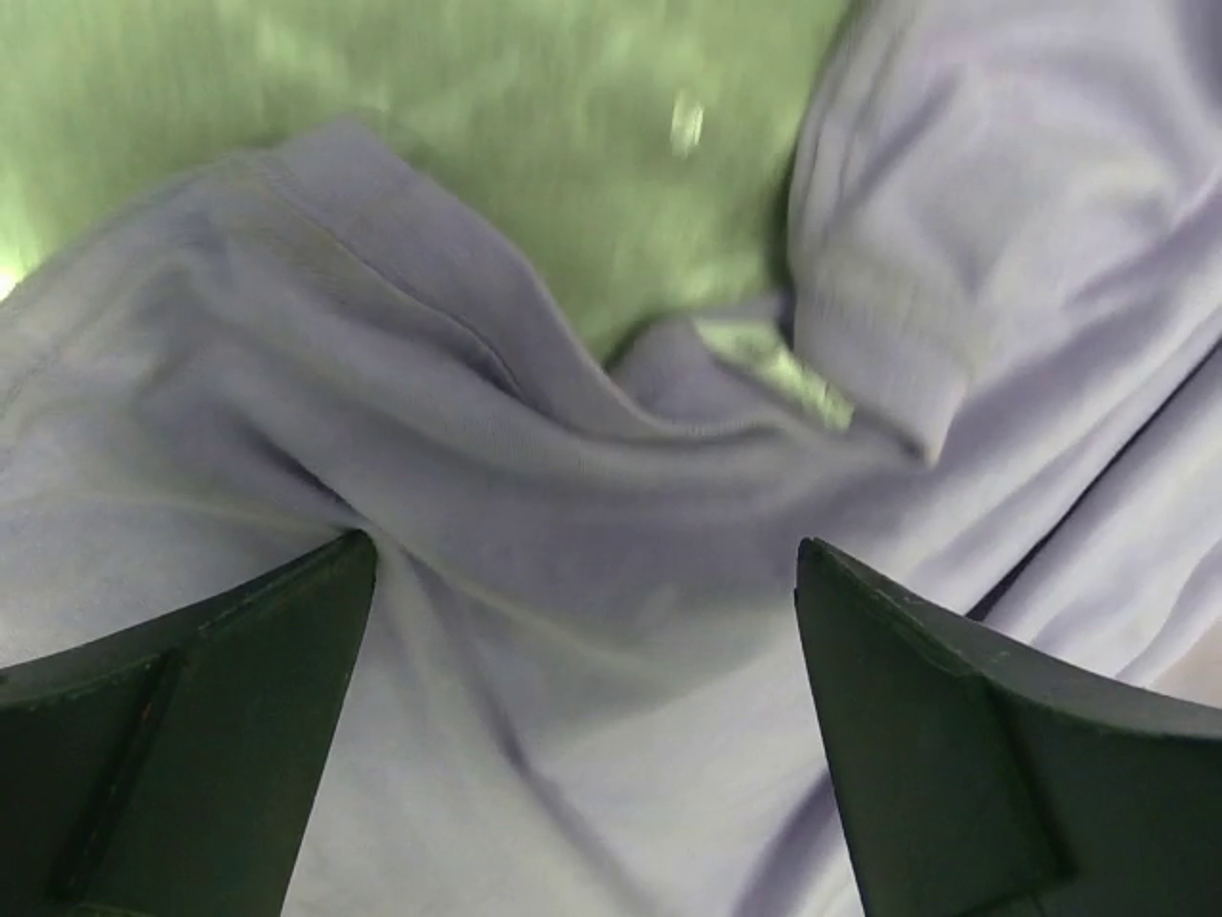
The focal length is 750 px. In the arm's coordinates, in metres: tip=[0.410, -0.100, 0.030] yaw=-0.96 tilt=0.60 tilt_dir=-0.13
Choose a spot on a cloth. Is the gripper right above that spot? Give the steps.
Cloth: pixel (298, 352)
Where the gripper would land: (558, 526)
Gap right in the image ≈ -0.044 m
Gap up in the image ≈ 0.043 m
Image right, in the arm's axes = (cos(yaw), sin(yaw)) = (cos(-0.96), sin(-0.96)) = (0.574, -0.819)
Image up, in the arm's axes = (-sin(yaw), cos(yaw)) = (0.819, 0.574)
Move = gap right × image right + gap up × image up = -0.044 × (0.574, -0.819) + 0.043 × (0.819, 0.574) = (0.010, 0.061) m
Target = tip + move = (0.410, -0.100) + (0.010, 0.061) = (0.420, -0.039) m
Length of the move = √(0.010² + 0.061²) = 0.062 m
Lined up (within 0.02 m)? 0.062 ≥ 0.02, so no
